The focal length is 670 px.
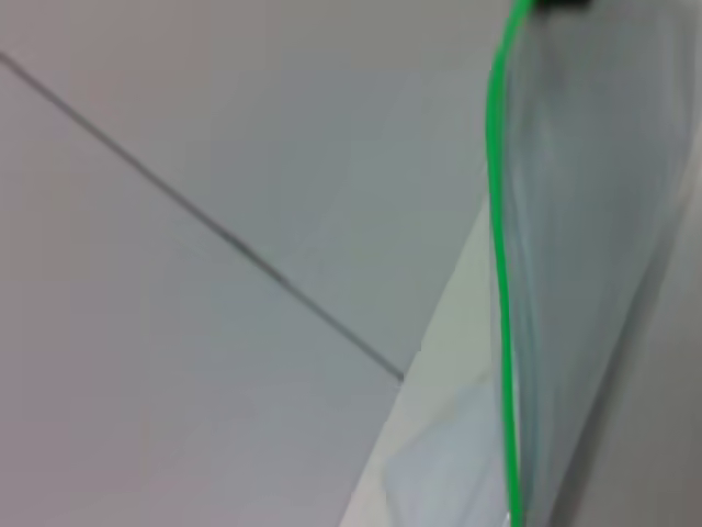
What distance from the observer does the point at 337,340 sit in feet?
1.435

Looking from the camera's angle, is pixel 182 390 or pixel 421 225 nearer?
pixel 182 390

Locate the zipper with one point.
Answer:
[500,242]

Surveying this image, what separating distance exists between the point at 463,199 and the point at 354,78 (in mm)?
124

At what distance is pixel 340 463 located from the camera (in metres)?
0.426

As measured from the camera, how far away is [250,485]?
0.389 meters

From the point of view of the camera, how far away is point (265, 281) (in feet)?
1.361

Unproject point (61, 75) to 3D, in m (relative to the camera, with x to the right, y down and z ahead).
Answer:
(-0.152, -0.103, 0.363)

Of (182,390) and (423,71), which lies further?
(423,71)

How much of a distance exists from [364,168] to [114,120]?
0.172 meters

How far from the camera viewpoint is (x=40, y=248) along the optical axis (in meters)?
0.342

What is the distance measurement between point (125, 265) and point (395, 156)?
21.3 centimetres

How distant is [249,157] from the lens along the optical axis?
1.385ft

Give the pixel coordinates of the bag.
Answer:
(592, 273)

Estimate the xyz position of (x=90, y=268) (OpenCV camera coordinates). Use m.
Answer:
(-0.133, 0.001, 0.355)

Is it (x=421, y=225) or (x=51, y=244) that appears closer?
(x=51, y=244)

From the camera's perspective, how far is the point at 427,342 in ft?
1.540

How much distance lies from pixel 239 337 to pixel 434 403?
0.135m

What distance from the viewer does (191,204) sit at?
39.4 centimetres
